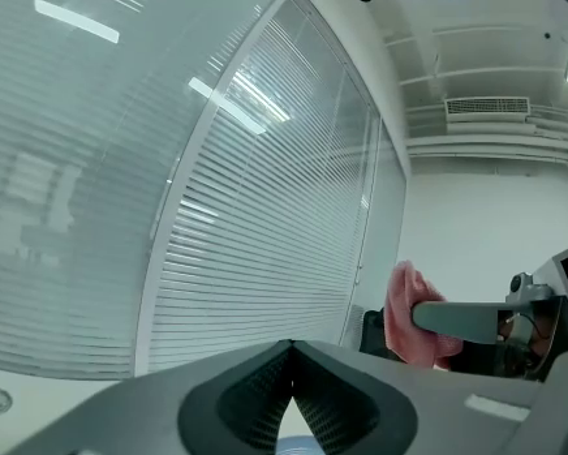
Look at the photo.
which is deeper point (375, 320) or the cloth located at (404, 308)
point (375, 320)

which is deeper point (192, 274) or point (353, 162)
point (353, 162)

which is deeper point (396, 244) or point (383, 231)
point (396, 244)

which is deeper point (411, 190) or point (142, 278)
point (411, 190)

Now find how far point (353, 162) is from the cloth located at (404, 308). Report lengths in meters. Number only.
1.10

